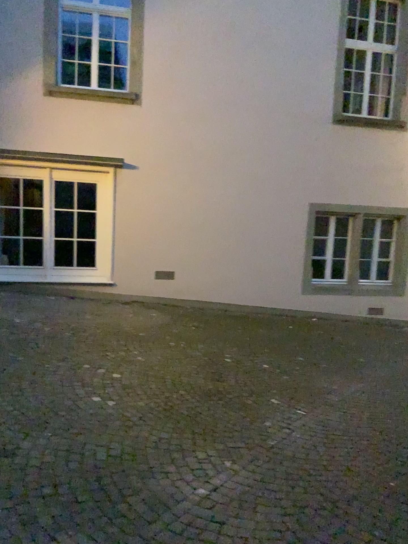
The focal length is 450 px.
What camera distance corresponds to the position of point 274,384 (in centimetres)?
447

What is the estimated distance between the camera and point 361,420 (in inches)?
146

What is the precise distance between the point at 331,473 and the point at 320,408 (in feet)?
3.84

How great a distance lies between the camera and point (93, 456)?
275cm

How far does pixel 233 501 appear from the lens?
2.49 metres

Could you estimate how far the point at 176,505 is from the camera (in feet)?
7.90

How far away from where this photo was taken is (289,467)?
289 centimetres

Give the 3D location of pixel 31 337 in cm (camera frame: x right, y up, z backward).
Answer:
(-178, -75, -468)

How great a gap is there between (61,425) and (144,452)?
2.06ft

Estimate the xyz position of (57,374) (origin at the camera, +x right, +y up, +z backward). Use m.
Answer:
(-1.26, -0.93, -3.90)

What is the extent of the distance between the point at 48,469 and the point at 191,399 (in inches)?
58.1

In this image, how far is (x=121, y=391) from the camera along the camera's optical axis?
375 cm

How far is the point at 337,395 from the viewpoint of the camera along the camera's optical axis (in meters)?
4.32

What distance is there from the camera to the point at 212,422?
136 inches

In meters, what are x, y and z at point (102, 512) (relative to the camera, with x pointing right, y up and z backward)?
(-0.51, -1.25, -2.29)
